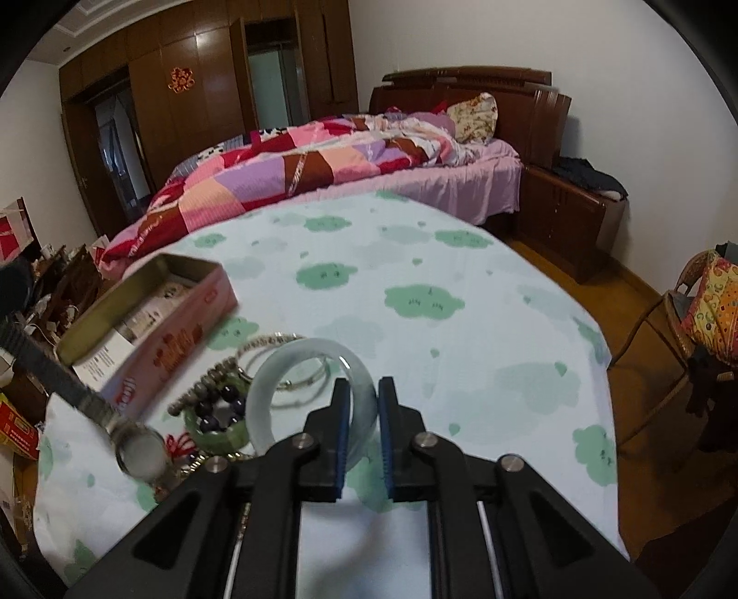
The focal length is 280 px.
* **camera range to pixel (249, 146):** 1066 mm.
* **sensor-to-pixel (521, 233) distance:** 1375 mm.
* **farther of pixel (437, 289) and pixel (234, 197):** Pixel (234, 197).
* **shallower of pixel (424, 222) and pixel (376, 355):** Pixel (376, 355).
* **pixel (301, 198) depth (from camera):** 913 mm.
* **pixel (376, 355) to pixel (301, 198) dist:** 852 mm.
